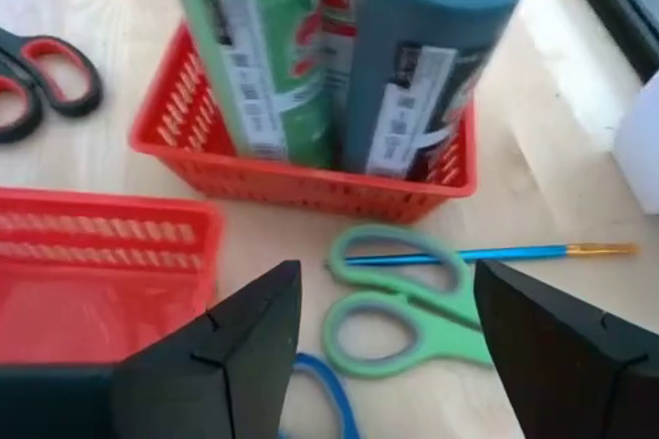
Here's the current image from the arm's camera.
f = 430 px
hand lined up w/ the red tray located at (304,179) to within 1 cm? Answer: no
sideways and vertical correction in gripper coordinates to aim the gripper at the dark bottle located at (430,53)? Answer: 1.5 cm to the right and 5.3 cm up
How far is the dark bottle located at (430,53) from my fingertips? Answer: 6.7 cm
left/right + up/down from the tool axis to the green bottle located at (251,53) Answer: 4.3 cm to the left and 5.2 cm up
